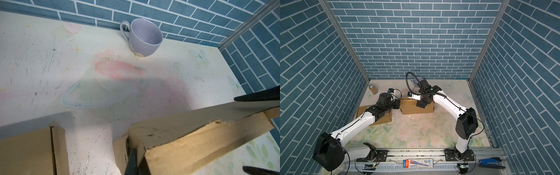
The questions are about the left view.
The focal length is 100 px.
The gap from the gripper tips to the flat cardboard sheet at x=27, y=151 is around 18.8 centimeters.
